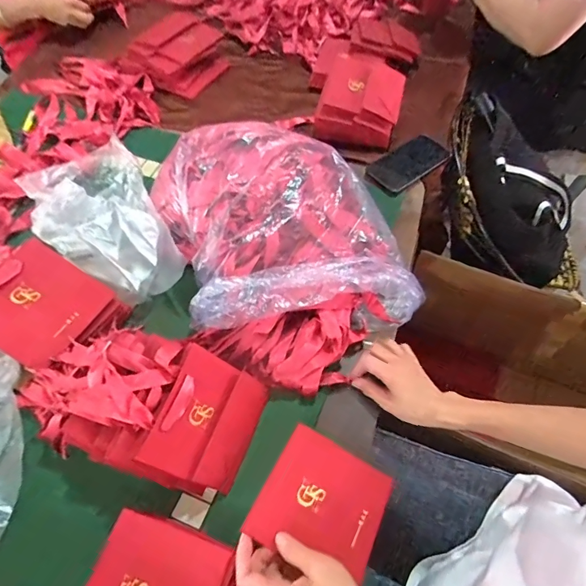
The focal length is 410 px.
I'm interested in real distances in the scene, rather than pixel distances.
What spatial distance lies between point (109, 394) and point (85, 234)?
28.3 cm

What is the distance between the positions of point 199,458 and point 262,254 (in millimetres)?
270

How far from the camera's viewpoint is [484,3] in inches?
33.91

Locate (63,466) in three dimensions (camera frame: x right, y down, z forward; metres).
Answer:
(-0.290, 0.222, 0.520)

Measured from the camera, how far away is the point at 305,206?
570mm

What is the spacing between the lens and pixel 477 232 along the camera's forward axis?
2.438 feet

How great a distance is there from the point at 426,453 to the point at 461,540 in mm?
114

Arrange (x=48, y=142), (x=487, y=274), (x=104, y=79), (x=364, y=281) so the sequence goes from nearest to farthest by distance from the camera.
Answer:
1. (x=364, y=281)
2. (x=487, y=274)
3. (x=48, y=142)
4. (x=104, y=79)

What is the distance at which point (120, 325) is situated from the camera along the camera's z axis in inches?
23.51

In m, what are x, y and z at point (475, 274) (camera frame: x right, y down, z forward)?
(0.348, -0.034, 0.753)

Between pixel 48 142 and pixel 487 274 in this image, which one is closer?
pixel 487 274

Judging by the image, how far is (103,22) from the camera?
3.434 feet

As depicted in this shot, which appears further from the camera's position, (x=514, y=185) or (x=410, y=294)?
(x=514, y=185)

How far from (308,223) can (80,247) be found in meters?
0.35

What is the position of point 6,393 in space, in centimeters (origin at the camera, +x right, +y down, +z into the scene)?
(-38.4, 13.7, 56.2)

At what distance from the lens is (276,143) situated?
0.60 meters

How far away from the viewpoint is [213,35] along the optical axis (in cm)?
96.5

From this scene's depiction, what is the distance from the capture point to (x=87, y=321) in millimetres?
568

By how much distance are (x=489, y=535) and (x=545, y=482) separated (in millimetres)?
123

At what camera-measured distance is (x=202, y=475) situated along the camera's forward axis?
0.46 meters

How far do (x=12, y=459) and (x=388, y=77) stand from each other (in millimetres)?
843

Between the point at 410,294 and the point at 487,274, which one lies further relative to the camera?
the point at 487,274

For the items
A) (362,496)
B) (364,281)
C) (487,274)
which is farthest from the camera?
(487,274)
